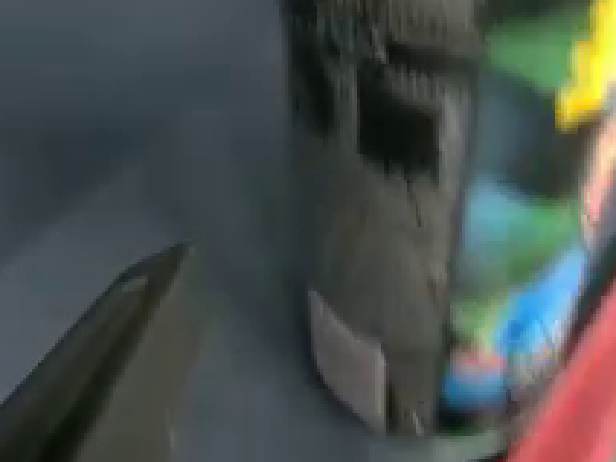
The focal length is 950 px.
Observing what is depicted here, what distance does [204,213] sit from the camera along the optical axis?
0.288 m

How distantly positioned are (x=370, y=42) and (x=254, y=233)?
13.7 cm

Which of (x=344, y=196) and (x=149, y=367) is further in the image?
(x=344, y=196)

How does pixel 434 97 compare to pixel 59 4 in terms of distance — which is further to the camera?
pixel 59 4

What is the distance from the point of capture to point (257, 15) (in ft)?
1.129

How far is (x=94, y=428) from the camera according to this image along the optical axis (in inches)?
3.84

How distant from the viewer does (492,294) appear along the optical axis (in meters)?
0.184

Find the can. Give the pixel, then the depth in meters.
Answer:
(448, 106), 0.153 meters

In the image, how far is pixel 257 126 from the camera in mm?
310

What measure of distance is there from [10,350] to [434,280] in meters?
0.129

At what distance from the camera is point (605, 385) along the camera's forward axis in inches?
10.12

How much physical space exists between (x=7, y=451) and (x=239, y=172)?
8.16 inches

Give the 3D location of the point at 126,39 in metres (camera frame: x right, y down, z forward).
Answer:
(-0.057, -0.061, 0.338)

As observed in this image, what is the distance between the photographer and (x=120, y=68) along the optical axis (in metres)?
0.329

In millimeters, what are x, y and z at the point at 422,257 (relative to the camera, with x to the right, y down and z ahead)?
(22, 5, 179)

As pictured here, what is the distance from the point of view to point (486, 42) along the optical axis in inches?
5.67

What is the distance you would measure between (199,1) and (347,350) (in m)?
0.177

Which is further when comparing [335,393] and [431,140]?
[335,393]
